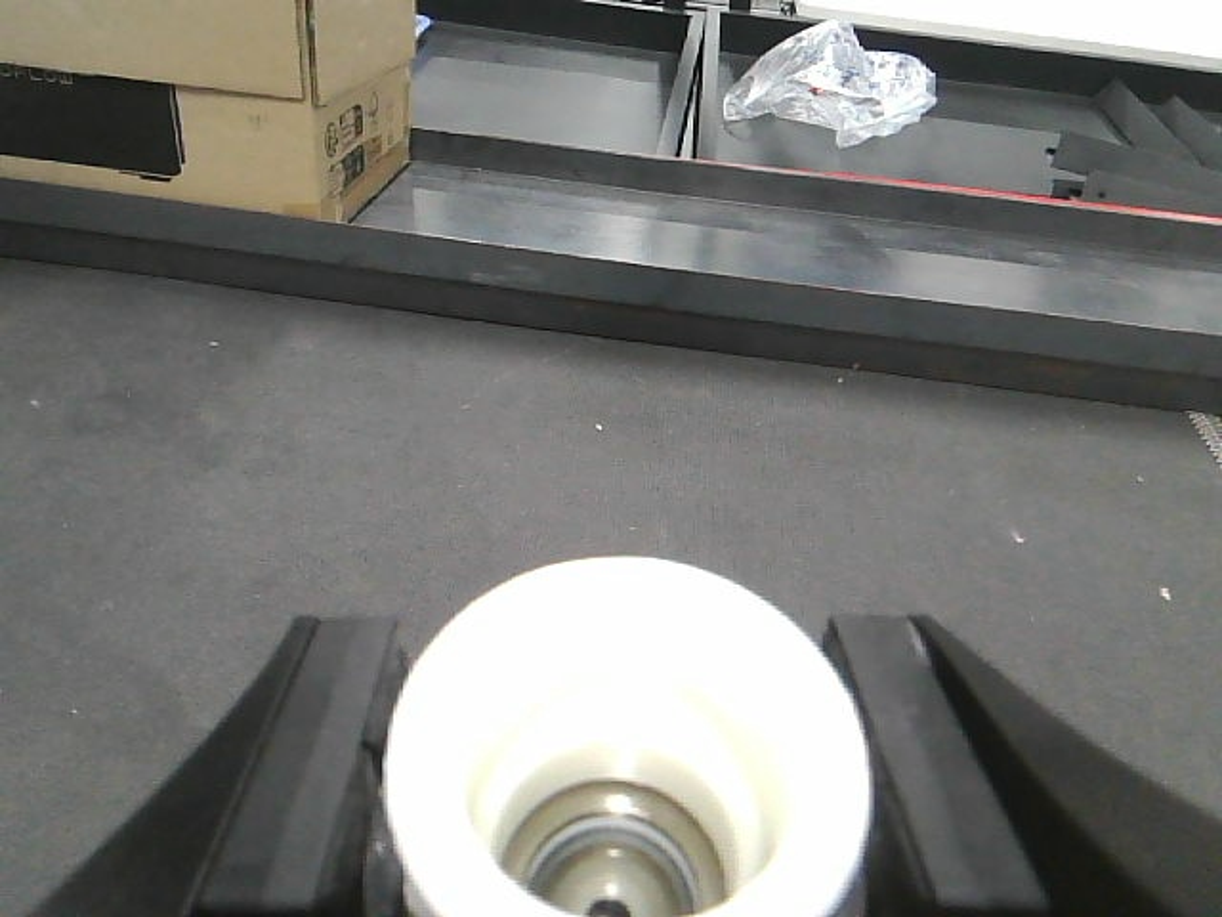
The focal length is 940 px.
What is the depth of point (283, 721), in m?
0.089
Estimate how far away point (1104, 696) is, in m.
0.579
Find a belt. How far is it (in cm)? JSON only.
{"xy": [285, 440], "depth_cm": 69.3}
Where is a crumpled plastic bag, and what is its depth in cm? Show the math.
Pixel: (829, 79)
Edges: (753, 64), (933, 106)
Size in the image = √((933 - 753)² + (106 - 64)²) = 185 px
True size ≈ 28.5 cm
Distance = focal length × true size / size in the image = 940 × 28.5 / 185 = 144.8 cm
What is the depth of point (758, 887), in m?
0.085
